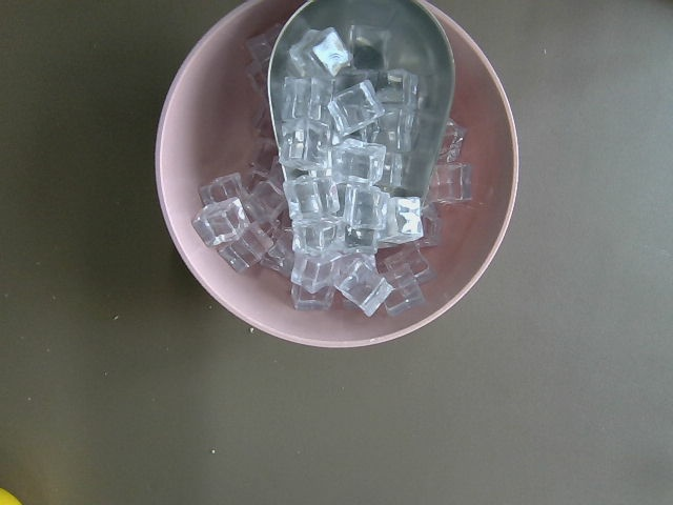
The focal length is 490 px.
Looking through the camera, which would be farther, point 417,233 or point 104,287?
point 104,287

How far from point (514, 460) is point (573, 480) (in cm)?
5.6

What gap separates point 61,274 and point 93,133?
102 mm

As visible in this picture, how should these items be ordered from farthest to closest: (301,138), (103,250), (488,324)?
(488,324) > (103,250) > (301,138)

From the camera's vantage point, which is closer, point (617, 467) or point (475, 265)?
point (475, 265)

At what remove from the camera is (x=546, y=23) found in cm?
35.9

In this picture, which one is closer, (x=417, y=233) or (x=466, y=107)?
(x=417, y=233)

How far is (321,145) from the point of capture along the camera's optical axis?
0.868 feet

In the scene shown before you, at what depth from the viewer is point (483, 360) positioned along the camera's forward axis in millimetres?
382

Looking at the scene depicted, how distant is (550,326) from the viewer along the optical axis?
1.262 feet

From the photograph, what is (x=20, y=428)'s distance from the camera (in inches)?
13.88

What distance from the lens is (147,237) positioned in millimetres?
347

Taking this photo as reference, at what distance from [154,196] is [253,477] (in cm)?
22.5

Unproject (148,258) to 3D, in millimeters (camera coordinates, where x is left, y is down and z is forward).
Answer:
(136, 5, 349)

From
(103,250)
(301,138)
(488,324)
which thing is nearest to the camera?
(301,138)

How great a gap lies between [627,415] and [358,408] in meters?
0.225

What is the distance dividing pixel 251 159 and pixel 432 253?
0.137 metres

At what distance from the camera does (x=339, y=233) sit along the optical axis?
280 mm

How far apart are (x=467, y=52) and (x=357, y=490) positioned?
32.5cm

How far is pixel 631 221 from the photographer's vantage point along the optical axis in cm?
38.2

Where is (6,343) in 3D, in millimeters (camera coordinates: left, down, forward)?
(236, 66, 346)

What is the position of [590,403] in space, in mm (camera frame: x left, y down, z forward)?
(-206, 124, 395)

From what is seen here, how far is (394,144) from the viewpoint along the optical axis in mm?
272
